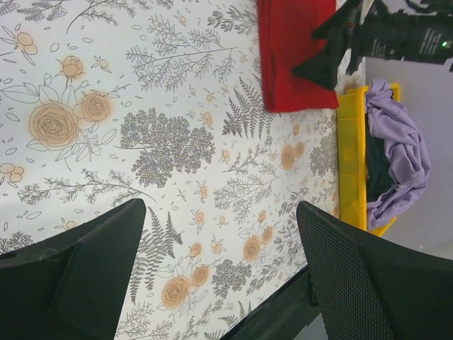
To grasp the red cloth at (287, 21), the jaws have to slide right.
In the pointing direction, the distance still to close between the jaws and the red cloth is 398 mm.
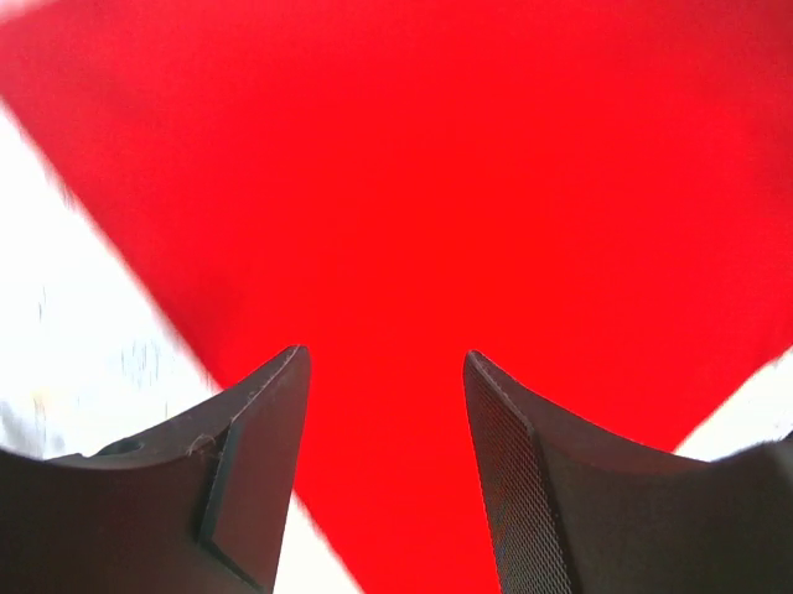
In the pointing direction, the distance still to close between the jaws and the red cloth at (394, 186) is 150 mm.
